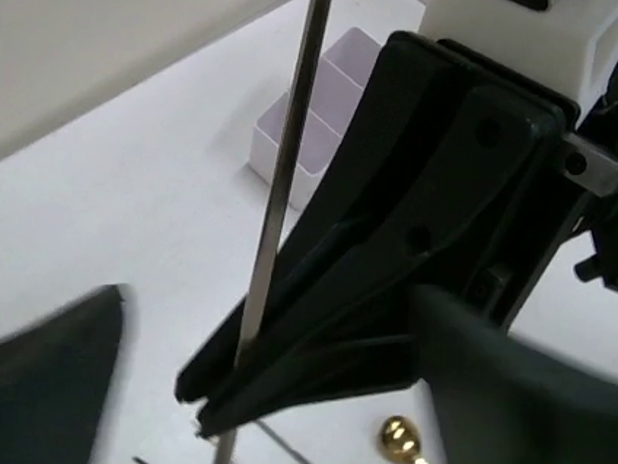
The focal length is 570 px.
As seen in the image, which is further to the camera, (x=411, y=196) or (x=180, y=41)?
(x=180, y=41)

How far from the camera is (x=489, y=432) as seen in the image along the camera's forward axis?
0.095 meters

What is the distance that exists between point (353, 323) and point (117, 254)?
0.458 meters

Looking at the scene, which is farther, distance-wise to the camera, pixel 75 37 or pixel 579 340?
pixel 579 340

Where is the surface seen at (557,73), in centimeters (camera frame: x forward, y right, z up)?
(15.6, 6.7, 4.3)

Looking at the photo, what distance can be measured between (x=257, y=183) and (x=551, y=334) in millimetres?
372

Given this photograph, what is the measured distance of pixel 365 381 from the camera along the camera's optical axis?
0.185 metres

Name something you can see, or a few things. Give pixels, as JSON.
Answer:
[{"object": "white divided box", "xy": [312, 117]}]

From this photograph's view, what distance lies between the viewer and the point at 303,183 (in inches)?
24.10

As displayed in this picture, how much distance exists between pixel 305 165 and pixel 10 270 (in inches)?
13.13

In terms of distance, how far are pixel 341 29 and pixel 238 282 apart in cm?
43.2

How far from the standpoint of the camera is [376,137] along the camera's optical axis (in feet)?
0.548

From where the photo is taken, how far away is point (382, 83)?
16.7 cm

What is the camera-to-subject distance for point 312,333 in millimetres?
161

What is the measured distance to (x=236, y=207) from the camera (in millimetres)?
635

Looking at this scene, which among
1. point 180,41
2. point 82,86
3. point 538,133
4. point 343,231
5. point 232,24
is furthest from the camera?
point 232,24

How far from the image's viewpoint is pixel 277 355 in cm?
15.9

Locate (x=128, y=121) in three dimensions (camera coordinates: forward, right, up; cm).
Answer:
(66.3, -21.2, 12.9)
